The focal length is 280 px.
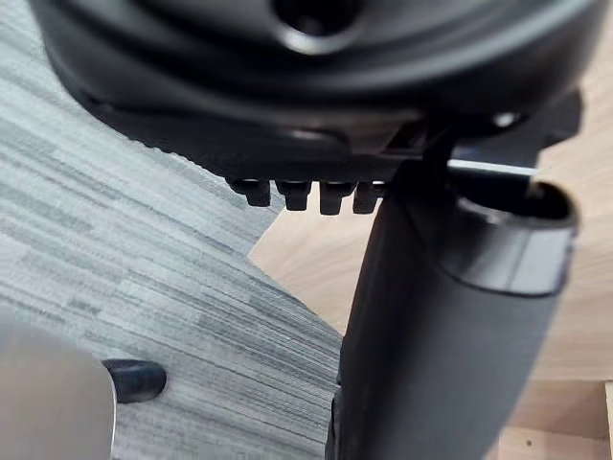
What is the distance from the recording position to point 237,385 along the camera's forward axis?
56.0 cm

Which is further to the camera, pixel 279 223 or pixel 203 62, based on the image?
pixel 279 223

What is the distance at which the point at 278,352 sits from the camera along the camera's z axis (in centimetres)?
61.6

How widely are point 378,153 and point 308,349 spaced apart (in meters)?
0.642

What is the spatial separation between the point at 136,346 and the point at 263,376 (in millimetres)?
243

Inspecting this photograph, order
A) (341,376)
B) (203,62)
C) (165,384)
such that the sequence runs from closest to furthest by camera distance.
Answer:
1. (203,62)
2. (341,376)
3. (165,384)

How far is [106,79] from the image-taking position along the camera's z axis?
45 millimetres

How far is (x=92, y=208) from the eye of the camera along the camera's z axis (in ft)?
1.783

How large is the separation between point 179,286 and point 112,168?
279mm

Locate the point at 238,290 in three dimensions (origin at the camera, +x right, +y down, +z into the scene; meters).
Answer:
(-0.175, 0.099, 0.618)

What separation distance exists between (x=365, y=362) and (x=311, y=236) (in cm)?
36.8

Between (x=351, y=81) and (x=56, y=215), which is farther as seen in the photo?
(x=56, y=215)

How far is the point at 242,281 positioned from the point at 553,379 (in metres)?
0.554

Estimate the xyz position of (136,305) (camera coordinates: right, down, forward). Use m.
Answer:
(-0.336, 0.110, 0.527)

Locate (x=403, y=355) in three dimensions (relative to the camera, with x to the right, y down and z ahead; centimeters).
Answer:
(1.6, 2.1, 5.4)

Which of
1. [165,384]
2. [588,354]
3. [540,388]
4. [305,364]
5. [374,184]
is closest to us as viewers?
[374,184]

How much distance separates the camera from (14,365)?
0.147 metres

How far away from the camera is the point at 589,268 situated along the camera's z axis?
24.7cm

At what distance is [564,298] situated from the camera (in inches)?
11.12

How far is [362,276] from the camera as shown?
6.9 cm

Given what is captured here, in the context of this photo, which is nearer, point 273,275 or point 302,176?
point 302,176

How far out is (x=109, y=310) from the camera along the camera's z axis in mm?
506
